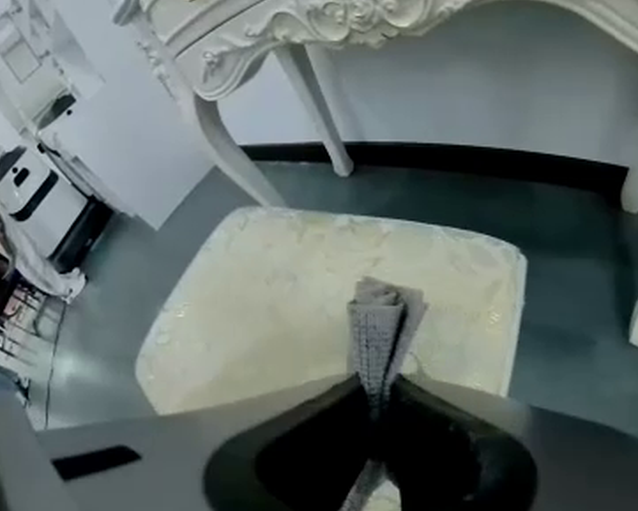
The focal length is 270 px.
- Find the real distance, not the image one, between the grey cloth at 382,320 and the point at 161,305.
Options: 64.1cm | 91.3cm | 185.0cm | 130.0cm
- 130.0cm
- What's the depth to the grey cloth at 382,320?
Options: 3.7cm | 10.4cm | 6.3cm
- 10.4cm
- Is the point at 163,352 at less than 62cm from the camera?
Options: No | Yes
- Yes
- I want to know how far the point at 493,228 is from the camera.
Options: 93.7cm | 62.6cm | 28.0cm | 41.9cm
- 62.6cm
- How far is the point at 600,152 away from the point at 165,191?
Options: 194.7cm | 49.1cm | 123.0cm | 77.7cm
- 194.7cm
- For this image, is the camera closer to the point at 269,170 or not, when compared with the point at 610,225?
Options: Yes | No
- No
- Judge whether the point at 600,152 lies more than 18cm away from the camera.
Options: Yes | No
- Yes
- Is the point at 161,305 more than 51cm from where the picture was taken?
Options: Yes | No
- Yes
